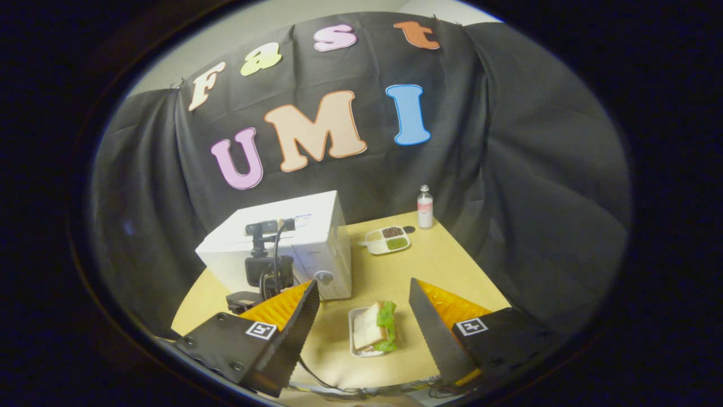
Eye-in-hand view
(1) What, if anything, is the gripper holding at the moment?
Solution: The gripper is not holding anything; its jaws are open.
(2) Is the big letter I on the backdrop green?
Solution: No, it's blue.
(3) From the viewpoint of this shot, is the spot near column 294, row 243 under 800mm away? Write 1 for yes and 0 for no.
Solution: 1
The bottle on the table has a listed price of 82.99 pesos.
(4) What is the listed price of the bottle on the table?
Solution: 82.99 pesos
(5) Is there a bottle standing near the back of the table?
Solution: Yes, there is.
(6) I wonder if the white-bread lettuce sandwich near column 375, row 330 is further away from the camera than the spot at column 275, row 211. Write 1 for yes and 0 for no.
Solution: 0
